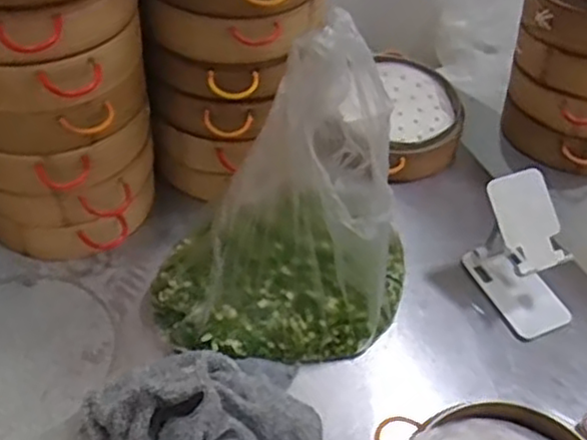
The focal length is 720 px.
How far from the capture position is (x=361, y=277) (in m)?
0.592

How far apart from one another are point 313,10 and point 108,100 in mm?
199

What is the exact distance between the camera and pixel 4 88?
56.0 centimetres

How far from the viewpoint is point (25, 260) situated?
0.697m

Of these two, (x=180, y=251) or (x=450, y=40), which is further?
(x=450, y=40)

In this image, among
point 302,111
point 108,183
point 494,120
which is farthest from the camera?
point 494,120

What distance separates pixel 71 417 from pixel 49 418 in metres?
0.018

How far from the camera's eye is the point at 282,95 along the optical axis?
0.563 m

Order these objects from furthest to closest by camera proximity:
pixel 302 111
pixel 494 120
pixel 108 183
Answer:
pixel 494 120 → pixel 108 183 → pixel 302 111

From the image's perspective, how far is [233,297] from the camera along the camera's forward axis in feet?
2.133

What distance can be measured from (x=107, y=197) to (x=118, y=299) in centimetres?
9.6

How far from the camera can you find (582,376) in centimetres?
66.1

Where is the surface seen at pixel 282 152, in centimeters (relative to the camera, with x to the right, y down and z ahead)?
(-0.9, -5.5, 58.9)

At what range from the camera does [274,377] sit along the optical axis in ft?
2.038

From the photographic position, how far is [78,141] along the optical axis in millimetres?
610

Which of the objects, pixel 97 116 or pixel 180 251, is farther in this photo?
pixel 180 251

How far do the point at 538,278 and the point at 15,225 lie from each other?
20.10 inches

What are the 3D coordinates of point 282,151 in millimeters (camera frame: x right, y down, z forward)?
(-9, -56, 588)

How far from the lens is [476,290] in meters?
0.714

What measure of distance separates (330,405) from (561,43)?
0.441 m

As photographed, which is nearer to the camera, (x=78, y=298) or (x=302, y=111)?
(x=302, y=111)

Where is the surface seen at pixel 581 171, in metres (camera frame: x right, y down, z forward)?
(0.323, -0.054, 0.801)

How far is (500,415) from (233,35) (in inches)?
15.19
